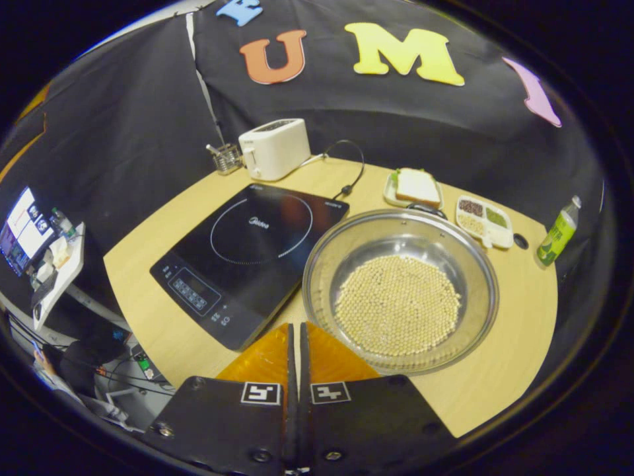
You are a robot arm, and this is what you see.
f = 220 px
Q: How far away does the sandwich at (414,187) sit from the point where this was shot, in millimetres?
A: 463 millimetres
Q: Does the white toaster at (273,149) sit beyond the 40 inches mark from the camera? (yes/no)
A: no
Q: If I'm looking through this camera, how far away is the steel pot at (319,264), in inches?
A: 11.1 inches
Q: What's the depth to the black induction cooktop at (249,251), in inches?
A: 12.3 inches
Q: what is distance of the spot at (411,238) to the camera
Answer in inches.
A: 12.9 inches
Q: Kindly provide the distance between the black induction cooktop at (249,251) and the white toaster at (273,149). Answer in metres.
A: 0.357 metres
